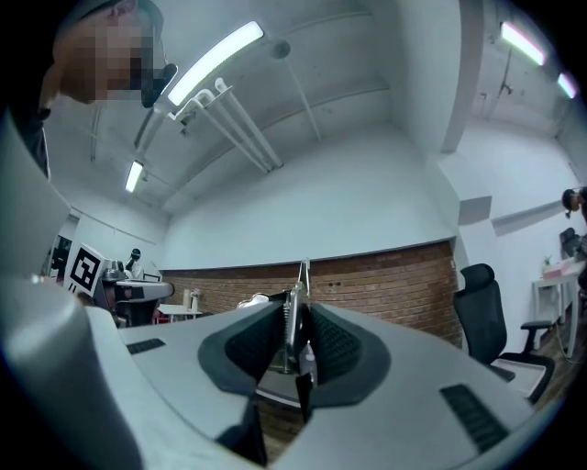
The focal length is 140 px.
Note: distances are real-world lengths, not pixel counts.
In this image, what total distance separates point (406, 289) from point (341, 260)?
2.024ft

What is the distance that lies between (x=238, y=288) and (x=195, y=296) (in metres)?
0.900

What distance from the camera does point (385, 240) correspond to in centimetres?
100.7

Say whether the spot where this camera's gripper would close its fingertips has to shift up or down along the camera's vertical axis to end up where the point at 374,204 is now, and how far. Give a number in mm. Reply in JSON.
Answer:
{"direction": "up", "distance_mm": 337}

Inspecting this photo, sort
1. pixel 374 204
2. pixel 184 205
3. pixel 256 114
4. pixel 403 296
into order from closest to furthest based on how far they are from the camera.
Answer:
pixel 403 296 → pixel 374 204 → pixel 256 114 → pixel 184 205

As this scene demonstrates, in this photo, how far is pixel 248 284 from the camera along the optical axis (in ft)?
5.163

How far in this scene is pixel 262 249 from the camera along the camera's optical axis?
149.4 cm

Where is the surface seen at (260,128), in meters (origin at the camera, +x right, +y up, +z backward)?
(-0.498, 1.486, -1.623)

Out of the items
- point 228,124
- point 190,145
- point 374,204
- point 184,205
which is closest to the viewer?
point 374,204

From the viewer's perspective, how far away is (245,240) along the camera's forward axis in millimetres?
1659

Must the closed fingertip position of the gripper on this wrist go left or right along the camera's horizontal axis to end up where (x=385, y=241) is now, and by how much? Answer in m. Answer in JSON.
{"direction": "right", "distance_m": 0.731}

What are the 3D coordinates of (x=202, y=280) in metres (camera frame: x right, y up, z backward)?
(-1.550, -0.744, -1.986)

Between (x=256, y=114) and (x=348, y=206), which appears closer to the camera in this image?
(x=348, y=206)

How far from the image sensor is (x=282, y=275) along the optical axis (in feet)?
4.671

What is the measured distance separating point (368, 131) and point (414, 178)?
0.934m

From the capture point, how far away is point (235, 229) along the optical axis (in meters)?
1.816

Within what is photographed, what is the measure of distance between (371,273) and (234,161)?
99.61 inches

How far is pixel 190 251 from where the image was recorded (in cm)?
222.8

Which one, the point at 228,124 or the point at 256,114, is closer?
the point at 228,124

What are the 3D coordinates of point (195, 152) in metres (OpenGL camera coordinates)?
(-1.728, 1.431, -1.881)

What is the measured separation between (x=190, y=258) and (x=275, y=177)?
2063mm

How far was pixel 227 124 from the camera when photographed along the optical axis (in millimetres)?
1334

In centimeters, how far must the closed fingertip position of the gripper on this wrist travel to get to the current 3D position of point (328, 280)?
120.6

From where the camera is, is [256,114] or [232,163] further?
[232,163]

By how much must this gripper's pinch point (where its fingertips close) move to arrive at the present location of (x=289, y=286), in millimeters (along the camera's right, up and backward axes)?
(-58, -466, -1246)

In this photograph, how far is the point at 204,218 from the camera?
2.347 meters

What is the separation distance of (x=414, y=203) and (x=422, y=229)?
24.7 centimetres
